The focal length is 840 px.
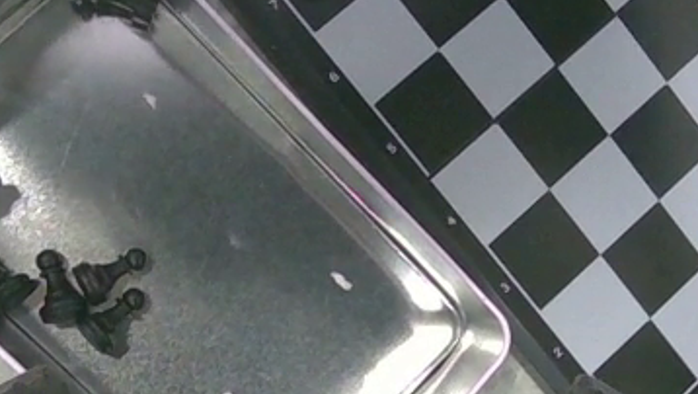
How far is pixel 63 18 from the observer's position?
0.963 ft

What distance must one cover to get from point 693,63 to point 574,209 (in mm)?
75

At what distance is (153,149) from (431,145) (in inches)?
3.87

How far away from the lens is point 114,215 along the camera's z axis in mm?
294

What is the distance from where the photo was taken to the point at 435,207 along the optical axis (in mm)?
303

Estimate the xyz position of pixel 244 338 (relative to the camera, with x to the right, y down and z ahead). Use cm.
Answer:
(-3.7, 5.1, 29.9)

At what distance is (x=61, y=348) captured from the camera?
28.5cm

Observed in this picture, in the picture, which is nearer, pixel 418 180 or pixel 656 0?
pixel 418 180

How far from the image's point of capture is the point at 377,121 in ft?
0.988

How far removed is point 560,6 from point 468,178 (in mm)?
73

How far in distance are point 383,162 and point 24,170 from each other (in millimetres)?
123

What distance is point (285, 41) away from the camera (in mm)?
297

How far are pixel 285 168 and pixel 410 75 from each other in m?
0.055

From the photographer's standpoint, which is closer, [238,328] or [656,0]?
[238,328]

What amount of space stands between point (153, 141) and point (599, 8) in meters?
0.171

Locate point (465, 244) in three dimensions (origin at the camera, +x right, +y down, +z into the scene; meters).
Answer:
(0.042, 0.018, 0.304)

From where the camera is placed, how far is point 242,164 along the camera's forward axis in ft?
0.995

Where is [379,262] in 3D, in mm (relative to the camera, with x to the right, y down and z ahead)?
(11, 24, 310)

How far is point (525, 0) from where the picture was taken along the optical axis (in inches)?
12.43

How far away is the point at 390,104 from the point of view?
0.302 m
